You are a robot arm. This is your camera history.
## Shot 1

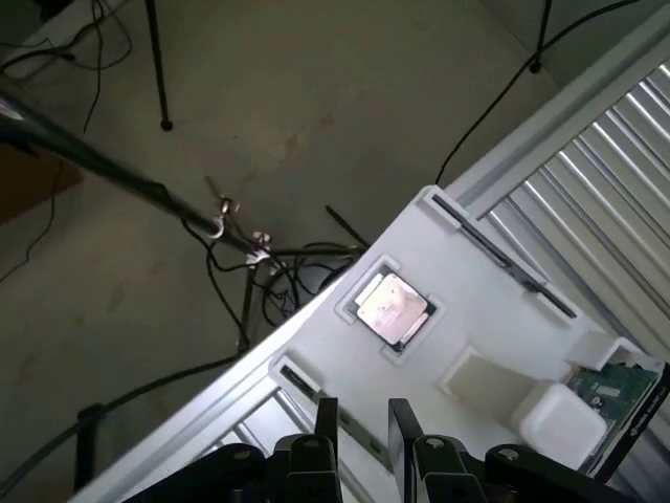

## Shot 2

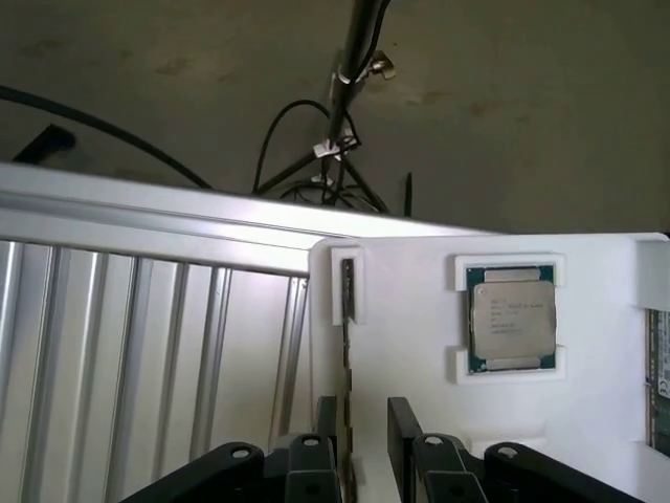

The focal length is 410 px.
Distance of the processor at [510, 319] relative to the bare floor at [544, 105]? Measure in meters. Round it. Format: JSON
{"answer_m": 1.2}
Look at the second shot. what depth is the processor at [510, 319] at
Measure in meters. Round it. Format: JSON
{"answer_m": 0.2}
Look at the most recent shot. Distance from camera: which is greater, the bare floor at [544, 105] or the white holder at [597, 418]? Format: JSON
{"answer": "bare floor"}
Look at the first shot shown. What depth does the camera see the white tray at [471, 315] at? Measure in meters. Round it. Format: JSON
{"answer_m": 0.3}
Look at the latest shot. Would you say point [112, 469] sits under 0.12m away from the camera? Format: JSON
{"answer": false}
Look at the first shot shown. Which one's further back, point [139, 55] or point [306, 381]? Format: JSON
{"answer": "point [139, 55]"}
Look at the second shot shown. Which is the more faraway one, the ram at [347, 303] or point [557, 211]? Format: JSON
{"answer": "point [557, 211]"}
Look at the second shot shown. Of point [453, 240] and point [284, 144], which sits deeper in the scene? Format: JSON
{"answer": "point [284, 144]"}
